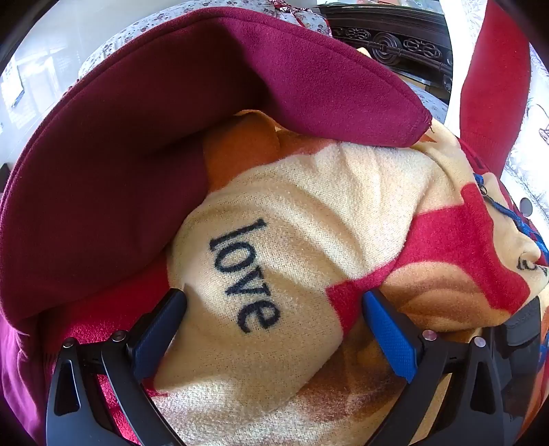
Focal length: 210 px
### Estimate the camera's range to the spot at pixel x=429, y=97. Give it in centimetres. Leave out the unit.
35.4

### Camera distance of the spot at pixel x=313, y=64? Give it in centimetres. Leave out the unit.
8.5

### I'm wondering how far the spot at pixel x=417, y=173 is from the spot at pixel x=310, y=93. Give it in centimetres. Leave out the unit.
7.9

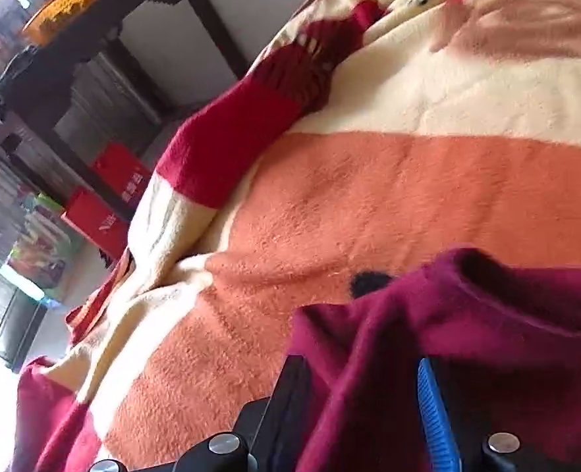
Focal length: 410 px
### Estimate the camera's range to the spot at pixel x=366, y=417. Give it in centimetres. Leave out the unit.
11.9

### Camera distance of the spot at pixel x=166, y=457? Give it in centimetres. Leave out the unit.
19.0

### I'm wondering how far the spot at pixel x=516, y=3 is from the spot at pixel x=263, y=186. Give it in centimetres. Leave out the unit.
19.6

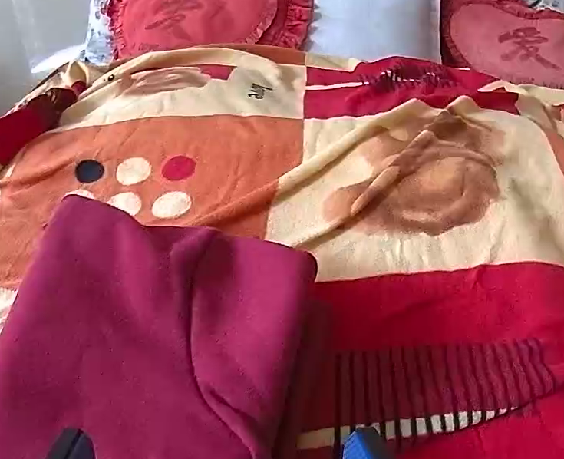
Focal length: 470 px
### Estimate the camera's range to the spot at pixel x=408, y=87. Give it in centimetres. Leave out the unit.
55.9

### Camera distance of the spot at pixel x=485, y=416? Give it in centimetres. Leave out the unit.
25.1

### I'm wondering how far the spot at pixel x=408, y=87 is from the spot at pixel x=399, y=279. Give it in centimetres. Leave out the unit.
31.2

